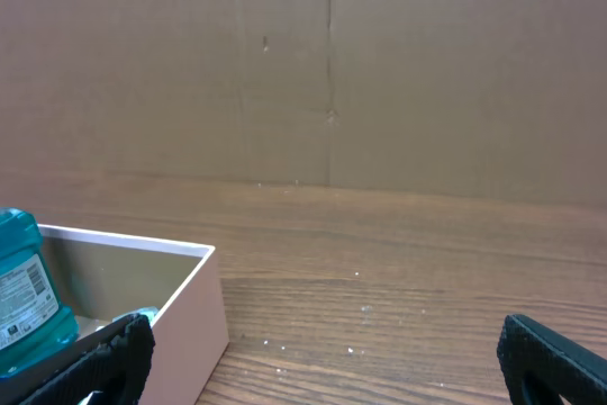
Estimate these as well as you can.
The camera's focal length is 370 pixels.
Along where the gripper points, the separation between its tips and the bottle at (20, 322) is 5.5in.
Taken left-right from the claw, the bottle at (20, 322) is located 9.0in left.
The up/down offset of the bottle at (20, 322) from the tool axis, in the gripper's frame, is 5.0in down.
